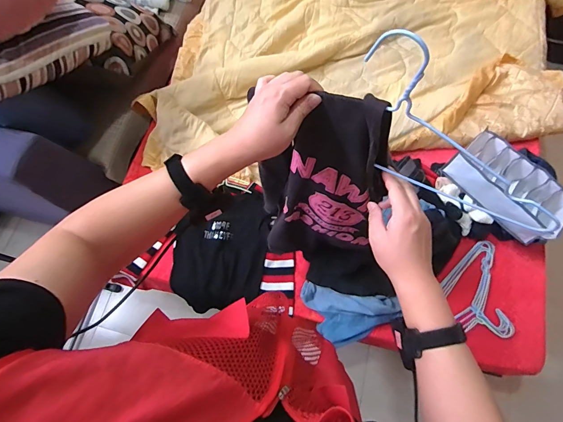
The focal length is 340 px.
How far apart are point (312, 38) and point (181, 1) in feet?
2.461

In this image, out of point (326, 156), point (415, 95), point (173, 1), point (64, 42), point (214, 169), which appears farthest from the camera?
point (173, 1)

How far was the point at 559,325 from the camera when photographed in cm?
172.8

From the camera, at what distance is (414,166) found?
3.685 ft

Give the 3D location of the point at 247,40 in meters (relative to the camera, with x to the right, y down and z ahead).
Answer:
(-0.146, -0.746, 1.466)

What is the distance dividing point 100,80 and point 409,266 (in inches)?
52.09

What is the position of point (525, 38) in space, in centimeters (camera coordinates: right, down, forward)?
(108.0, -76.1, 147.5)

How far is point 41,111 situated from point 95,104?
0.667 ft

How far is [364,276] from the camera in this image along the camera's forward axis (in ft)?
3.260

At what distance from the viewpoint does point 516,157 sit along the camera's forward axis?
109.6 cm

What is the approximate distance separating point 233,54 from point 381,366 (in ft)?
4.902

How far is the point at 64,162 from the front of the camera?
54.72 inches

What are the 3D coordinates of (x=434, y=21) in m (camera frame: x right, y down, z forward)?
(0.692, -0.856, 1.507)

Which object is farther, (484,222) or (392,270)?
(484,222)

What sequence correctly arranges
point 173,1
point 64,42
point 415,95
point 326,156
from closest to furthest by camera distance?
point 326,156, point 64,42, point 415,95, point 173,1

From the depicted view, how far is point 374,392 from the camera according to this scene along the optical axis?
4.685 feet

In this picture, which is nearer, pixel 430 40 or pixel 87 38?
pixel 87 38

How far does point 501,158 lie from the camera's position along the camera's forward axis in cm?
112.1

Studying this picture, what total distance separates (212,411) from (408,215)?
0.322m

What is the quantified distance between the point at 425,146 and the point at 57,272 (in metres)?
1.246

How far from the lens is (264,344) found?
450 millimetres

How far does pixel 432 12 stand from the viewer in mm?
1537

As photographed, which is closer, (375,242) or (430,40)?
(375,242)
